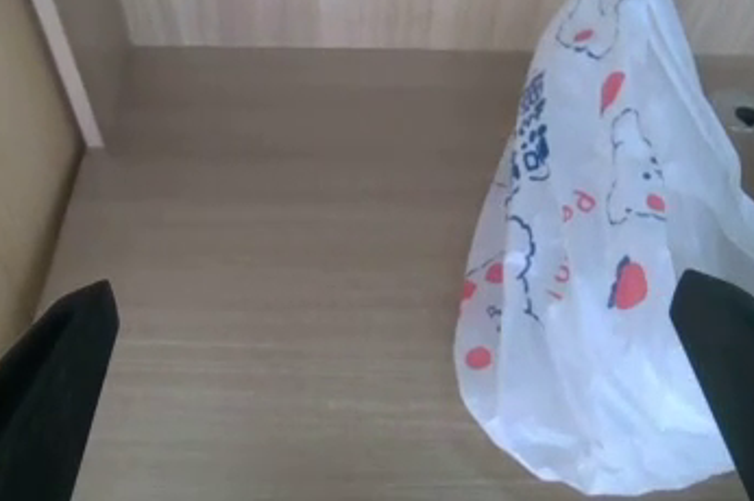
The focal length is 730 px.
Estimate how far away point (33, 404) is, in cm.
9.6
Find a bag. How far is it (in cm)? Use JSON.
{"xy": [617, 210], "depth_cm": 39.9}
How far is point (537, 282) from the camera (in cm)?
44.8
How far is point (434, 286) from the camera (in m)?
0.540
